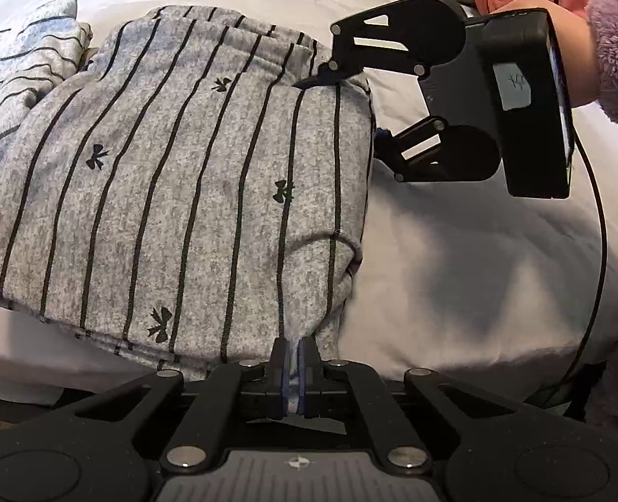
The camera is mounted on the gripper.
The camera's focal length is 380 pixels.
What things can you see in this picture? Striped grey cloth with bow prints, a pale sheet, black gripper jaws, a cable, and part of a person's arm with a fuzzy sleeve.
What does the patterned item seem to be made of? It seems to be made of a soft, flexible knit or woven fabric.
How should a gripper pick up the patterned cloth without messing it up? Pinch it gently near its edges through all the layers, and lift slowly so the folds stay together.
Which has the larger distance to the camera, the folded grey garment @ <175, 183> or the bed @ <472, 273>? bed
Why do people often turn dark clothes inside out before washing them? To help reduce fading
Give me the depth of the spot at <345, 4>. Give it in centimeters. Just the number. 51.8
